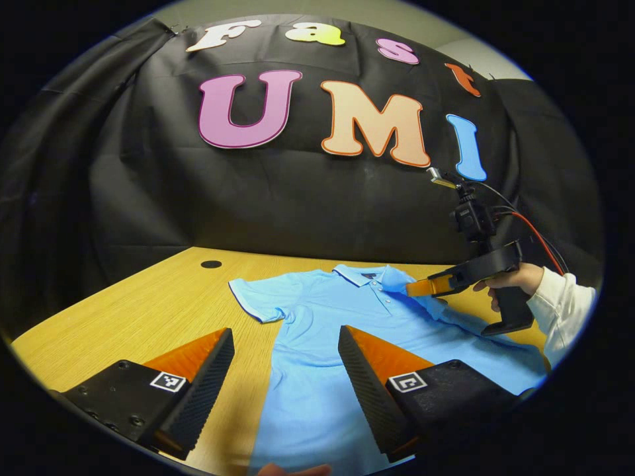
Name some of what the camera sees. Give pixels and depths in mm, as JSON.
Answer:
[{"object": "wooden table", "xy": [145, 318], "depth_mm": 216}]

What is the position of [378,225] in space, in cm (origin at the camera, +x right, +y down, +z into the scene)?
(17.5, -4.0, 58.4)

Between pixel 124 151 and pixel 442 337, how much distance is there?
982 millimetres

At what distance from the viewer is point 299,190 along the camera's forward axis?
0.55 metres

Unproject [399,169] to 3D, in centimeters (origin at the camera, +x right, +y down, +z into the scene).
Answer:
(24.0, -22.1, 55.1)

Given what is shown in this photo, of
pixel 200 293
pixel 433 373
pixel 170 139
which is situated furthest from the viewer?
pixel 170 139

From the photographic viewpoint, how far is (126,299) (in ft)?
0.79

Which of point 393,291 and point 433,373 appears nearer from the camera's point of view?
point 433,373

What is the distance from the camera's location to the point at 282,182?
0.54 m

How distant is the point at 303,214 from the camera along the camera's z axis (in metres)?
0.57

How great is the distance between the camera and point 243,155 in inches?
20.37

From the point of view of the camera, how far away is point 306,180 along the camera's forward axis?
54.6cm

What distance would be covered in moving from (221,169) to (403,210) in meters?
0.53

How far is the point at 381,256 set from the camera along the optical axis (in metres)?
0.61

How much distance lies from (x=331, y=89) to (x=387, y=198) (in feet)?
1.33

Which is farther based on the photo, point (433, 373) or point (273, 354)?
point (273, 354)

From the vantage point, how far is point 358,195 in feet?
1.84

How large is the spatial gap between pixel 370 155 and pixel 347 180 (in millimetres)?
108
